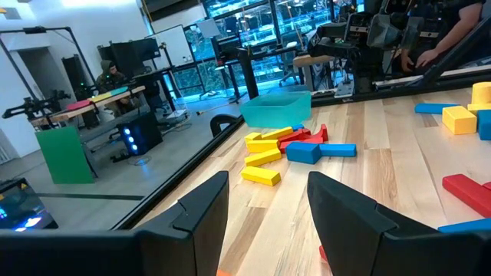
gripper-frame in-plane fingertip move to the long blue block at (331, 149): right by 147 mm / down by 121 mm
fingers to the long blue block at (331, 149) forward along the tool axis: 337 mm
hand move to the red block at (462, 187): right by 249 mm / down by 99 mm / forward by 164 mm
